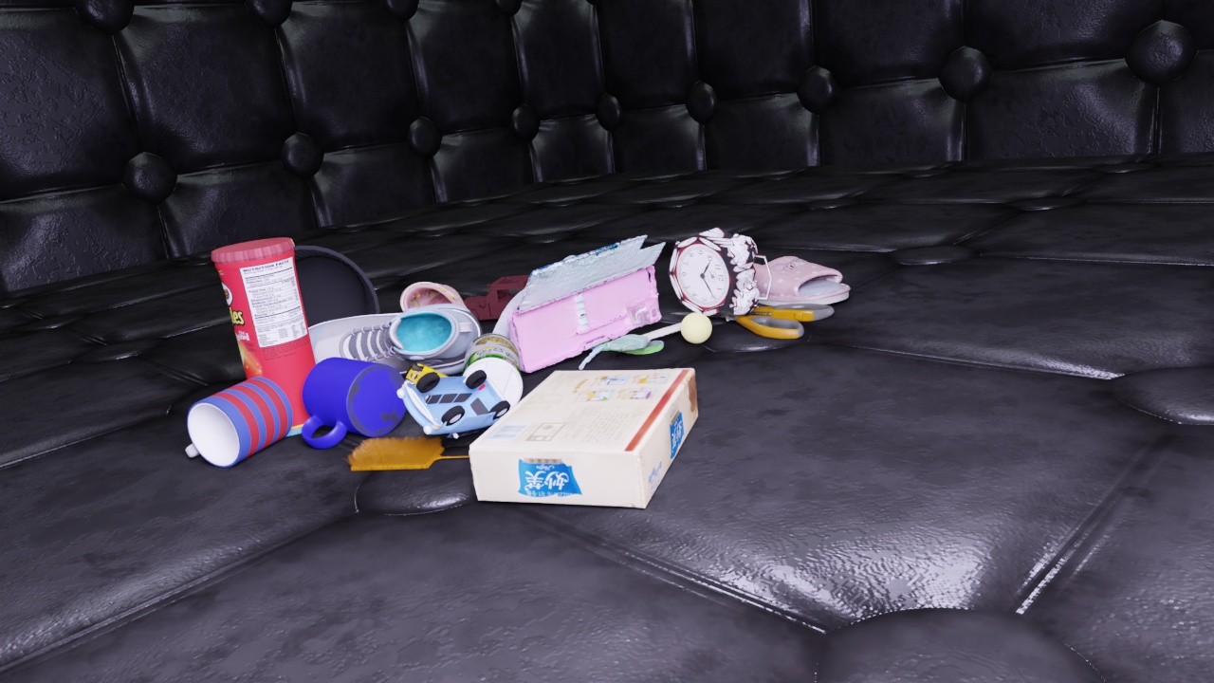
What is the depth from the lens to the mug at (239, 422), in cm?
94.1
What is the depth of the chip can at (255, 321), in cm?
98.9
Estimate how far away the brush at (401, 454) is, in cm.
86.0
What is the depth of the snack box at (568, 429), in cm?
80.7
